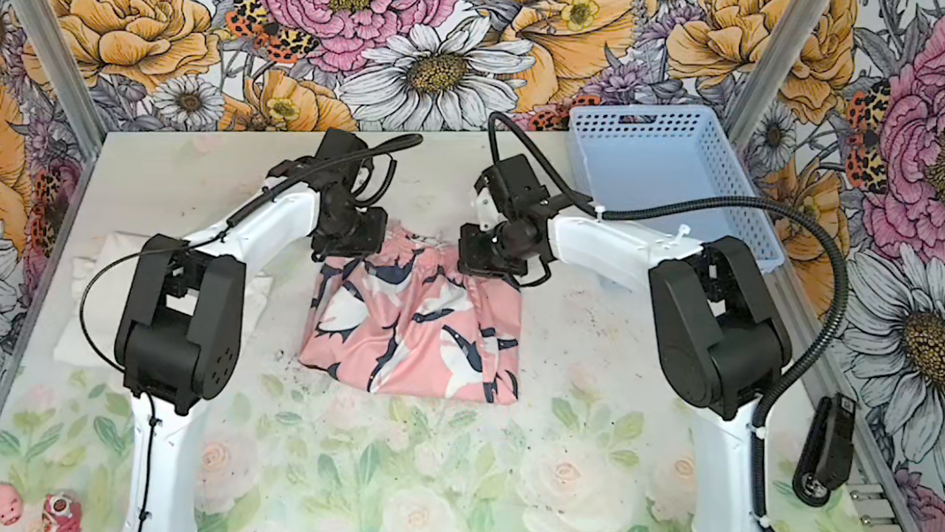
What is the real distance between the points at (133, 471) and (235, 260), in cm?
22.3
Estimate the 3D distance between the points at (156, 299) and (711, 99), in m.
1.06
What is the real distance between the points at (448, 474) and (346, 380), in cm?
17.9
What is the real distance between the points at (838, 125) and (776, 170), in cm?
17.4
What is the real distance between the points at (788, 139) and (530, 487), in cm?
73.1
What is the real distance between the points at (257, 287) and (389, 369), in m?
0.25
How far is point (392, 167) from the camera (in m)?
0.89
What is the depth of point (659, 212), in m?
0.65
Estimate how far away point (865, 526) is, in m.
0.83
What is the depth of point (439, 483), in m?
0.85
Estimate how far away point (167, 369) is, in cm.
56.9
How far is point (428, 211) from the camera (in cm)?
113.4
